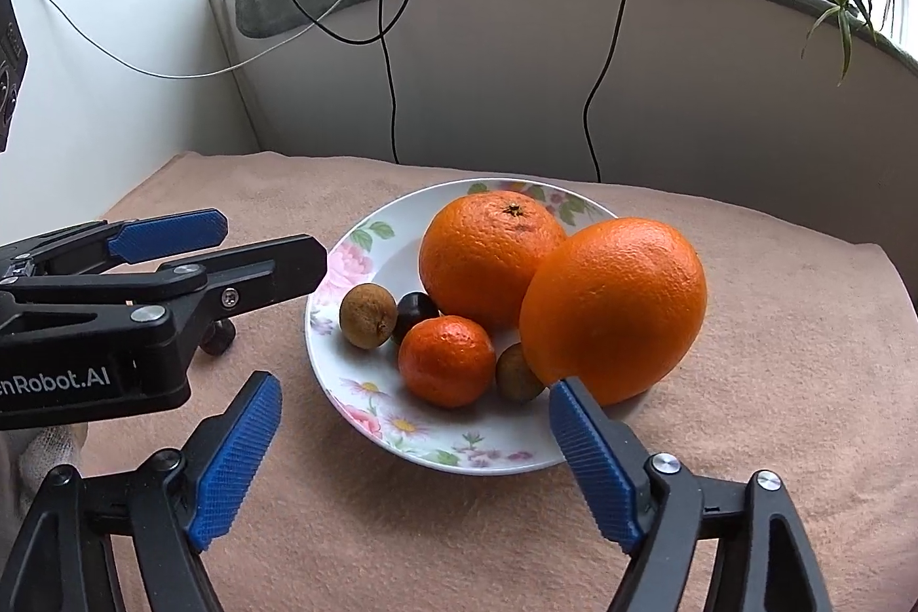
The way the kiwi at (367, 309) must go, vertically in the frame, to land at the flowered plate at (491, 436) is down.
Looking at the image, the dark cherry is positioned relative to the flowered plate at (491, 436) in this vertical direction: up.
